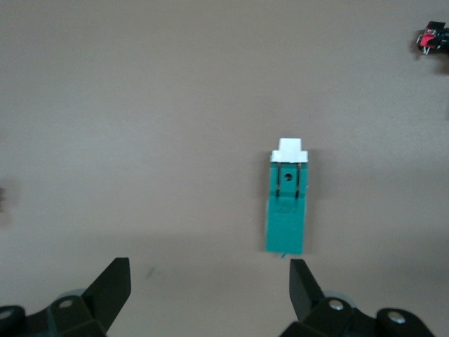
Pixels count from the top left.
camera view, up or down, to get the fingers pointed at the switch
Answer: up
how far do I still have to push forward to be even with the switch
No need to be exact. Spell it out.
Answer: one hundred fifty-five millimetres
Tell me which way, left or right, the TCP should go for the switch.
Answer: right
